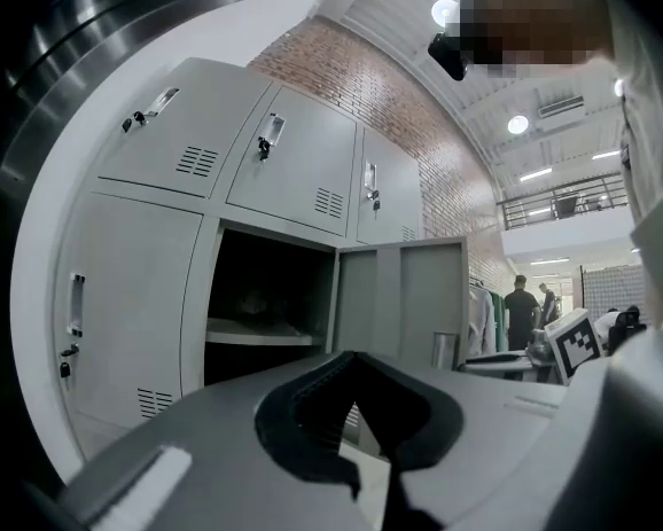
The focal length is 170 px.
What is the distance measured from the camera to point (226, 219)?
0.906 feet

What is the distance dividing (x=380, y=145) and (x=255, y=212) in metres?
0.48

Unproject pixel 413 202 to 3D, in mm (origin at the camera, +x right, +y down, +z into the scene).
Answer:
(282, -222, 548)

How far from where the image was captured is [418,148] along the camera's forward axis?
4.697 feet

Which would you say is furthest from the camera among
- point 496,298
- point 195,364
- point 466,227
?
point 466,227

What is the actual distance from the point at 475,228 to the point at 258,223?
2461 millimetres

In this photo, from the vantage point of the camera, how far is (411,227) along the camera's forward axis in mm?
521

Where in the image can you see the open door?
(404, 298)

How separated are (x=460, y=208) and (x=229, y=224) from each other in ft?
7.25

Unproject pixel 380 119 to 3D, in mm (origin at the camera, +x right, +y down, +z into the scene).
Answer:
(410, -1295, 1246)

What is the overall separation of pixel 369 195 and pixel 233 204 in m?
0.34

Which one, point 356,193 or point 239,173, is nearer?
point 239,173

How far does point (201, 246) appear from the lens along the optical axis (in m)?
0.25

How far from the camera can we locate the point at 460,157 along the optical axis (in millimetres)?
1972

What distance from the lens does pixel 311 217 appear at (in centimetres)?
35.7

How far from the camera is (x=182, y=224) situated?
238 mm

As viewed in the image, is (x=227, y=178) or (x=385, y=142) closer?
(x=227, y=178)

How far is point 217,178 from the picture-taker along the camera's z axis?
27.2cm
